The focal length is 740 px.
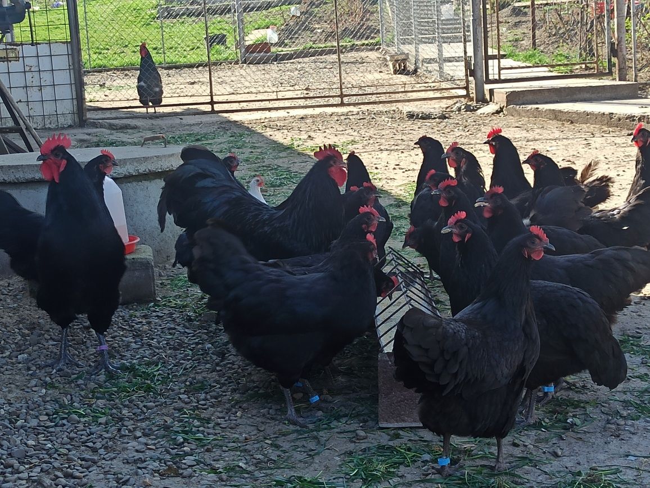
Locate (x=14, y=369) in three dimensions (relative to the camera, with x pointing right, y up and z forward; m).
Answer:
(-2.05, -0.83, 4.89)

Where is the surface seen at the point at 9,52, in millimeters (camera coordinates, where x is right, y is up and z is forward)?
(-4338, 2631, 10172)

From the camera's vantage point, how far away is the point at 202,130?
44.3ft

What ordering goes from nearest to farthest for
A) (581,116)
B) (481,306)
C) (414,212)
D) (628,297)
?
(481,306) < (628,297) < (414,212) < (581,116)

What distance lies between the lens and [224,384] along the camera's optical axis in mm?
4715

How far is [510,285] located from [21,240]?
3.46m

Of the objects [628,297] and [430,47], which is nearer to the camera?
[628,297]

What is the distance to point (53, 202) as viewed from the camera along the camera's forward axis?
479cm

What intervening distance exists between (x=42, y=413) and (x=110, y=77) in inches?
743

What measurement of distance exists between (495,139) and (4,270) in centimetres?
447

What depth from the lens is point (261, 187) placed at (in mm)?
7512

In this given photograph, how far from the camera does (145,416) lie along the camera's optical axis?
4328mm

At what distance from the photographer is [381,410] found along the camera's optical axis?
4102mm

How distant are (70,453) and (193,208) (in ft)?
7.27

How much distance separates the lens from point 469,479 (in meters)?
3.60

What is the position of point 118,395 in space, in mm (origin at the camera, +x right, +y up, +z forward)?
(-1278, -937, 4578)

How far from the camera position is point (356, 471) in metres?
3.65

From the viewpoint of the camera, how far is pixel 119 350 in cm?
522

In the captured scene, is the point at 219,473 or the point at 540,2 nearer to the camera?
the point at 219,473

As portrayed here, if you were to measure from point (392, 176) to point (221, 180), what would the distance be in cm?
410

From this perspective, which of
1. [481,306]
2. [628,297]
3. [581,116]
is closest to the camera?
[481,306]

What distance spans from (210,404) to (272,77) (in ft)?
53.5

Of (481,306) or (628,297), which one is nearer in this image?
(481,306)
